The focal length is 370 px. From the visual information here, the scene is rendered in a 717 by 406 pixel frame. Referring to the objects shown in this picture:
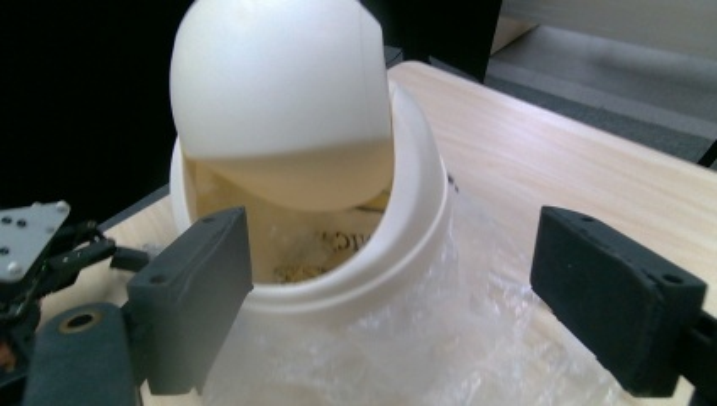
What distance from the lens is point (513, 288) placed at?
260 millimetres

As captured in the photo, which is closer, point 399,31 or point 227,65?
point 227,65

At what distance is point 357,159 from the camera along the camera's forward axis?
0.15 metres

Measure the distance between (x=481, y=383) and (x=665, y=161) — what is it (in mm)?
293

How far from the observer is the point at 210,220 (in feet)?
0.30

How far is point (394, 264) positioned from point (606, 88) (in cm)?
176.3

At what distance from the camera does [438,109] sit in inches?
17.58

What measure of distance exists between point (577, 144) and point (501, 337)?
0.23 metres

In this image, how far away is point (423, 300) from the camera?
0.17 metres

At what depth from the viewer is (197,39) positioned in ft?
0.46

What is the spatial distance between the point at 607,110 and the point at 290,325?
165.7 cm

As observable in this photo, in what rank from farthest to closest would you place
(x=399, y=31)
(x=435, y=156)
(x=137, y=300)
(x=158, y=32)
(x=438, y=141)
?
(x=399, y=31), (x=158, y=32), (x=438, y=141), (x=435, y=156), (x=137, y=300)

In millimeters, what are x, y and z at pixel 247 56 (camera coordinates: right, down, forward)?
(-39, -52, 131)

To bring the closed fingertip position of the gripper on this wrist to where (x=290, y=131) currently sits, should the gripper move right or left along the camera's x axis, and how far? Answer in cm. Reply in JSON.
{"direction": "left", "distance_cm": 3.4}

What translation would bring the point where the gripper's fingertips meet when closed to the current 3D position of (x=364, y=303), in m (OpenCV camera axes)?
(-0.006, 0.034, 0.034)

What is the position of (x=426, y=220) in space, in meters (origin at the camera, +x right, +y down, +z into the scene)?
(0.028, 0.007, 0.152)

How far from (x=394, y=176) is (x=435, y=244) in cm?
3.8

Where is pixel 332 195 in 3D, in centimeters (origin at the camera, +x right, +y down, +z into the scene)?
(-1.3, -0.4, 18.2)

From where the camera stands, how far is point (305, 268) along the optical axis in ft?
0.99

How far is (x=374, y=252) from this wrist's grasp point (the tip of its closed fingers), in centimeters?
3.0

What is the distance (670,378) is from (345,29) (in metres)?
0.13

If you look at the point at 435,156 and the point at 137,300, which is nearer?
the point at 137,300

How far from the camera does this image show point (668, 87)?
1443mm

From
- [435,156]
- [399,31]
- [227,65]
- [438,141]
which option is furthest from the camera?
[399,31]

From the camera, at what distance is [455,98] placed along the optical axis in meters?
0.46

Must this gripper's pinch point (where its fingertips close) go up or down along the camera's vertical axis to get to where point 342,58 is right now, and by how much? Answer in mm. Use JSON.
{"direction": "up", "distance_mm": 58}

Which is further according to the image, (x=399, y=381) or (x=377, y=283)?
(x=399, y=381)
